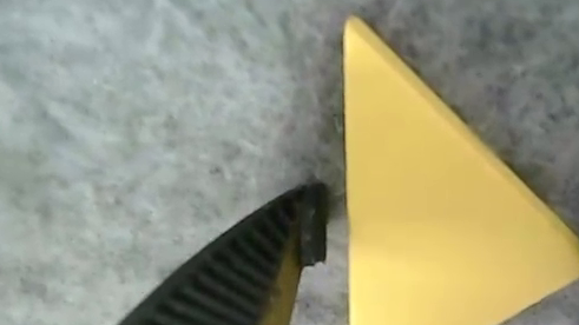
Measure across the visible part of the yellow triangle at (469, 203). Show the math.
True size ≈ 4.0 cm
Endpoints: (348, 207), (542, 202)
Size in the image = √((542 - 348)² + (207 - 202)²) = 194 px
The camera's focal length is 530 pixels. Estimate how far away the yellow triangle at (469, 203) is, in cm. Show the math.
Depth = focal length × true size / size in the image = 530 × 4.0 / 194 = 10.9 cm
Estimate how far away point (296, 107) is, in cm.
11.0
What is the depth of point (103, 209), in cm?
12.1
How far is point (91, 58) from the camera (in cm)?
10.6
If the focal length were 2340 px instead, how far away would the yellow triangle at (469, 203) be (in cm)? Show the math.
Depth = focal length × true size / size in the image = 2340 × 4.0 / 194 = 48.2 cm
